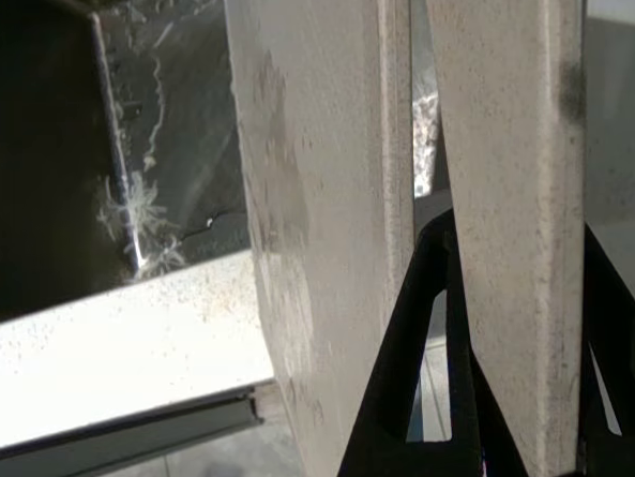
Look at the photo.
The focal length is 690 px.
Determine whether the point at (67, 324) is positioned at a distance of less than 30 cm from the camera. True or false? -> False.
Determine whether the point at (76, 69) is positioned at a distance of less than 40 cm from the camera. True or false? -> False.
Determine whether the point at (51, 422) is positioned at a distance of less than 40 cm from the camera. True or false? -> False.
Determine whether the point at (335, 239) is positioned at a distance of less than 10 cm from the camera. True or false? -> False.
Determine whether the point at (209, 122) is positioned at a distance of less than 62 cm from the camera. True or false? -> False.
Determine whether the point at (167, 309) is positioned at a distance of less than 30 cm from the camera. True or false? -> False.
